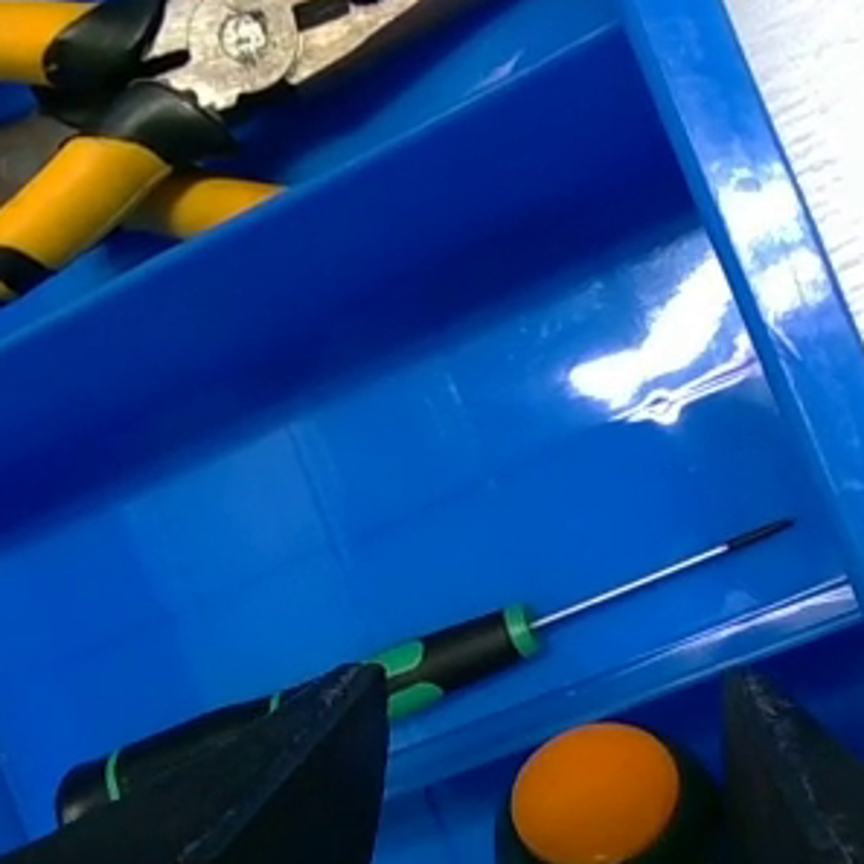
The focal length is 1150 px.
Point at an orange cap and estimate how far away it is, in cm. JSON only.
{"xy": [600, 862], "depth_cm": 14.7}
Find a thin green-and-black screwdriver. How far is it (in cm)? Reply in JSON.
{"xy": [461, 653], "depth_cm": 20.3}
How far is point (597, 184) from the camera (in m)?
0.177
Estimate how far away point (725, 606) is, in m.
0.203
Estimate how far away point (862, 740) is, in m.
0.195
